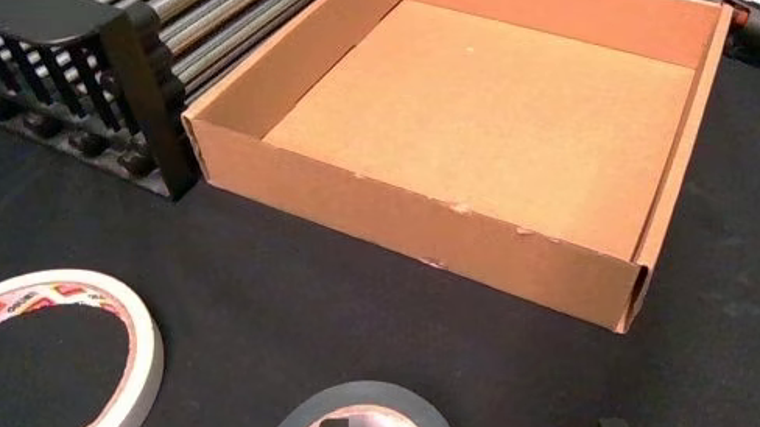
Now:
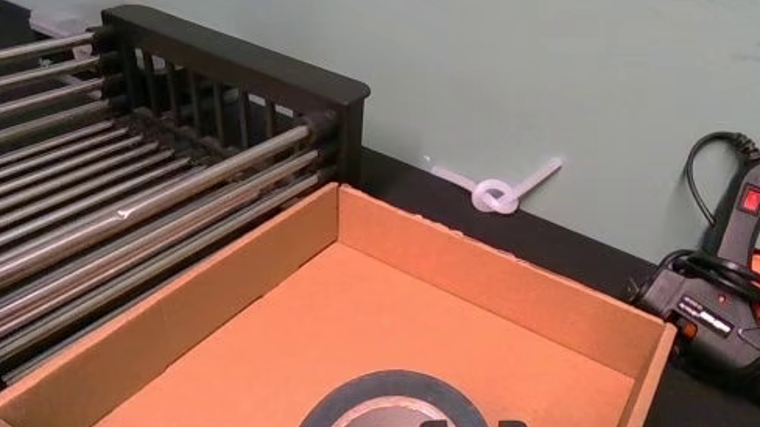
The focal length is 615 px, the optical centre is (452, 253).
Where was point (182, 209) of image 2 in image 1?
out of view
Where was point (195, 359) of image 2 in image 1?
[317, 95]
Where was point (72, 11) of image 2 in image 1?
out of view
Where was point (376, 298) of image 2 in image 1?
[454, 36]
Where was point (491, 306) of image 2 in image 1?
[558, 28]
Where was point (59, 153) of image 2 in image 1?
out of view
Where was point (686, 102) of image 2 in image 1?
out of view
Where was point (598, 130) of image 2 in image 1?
out of view
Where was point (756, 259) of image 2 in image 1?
out of view
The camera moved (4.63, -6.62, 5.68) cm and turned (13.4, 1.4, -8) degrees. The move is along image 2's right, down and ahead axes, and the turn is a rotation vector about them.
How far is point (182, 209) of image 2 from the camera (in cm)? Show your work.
Match in image 1: out of view, so can't triangulate
Estimated depth ≈ 27.5 cm
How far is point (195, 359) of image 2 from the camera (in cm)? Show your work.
Match in image 1: (317, 95)
Lens distortion: small
Without the rotation = (317, 95) rotated by (-13.4, -1.4, 8) degrees = (319, 224)
Shift in y = 224 - 359 = -135 px
Pixels from centre = 224 - 253 = -29 px
Depth = (focal length × move down - pixels from centre × move ahead) / shift = (615 × (-6.62) - (-29) × 5.68) / (-135) = (-4071.3 - (-164.72)) / (-135) = -3906.58 / (-135) = 28.9 cm
